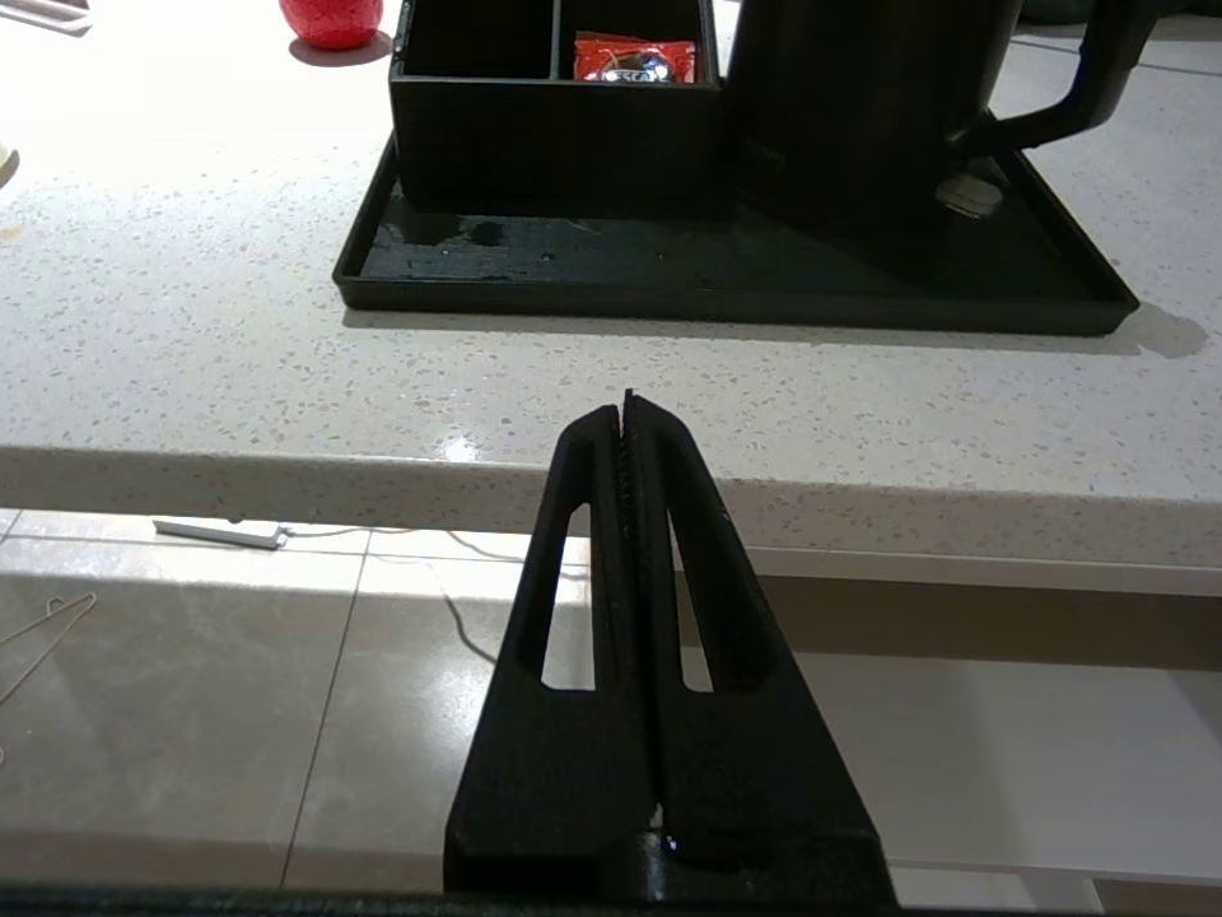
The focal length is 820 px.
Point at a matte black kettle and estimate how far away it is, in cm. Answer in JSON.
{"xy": [861, 74], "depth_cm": 37.0}
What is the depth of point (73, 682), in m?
1.178
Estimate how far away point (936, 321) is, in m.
0.346
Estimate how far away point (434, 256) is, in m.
0.386
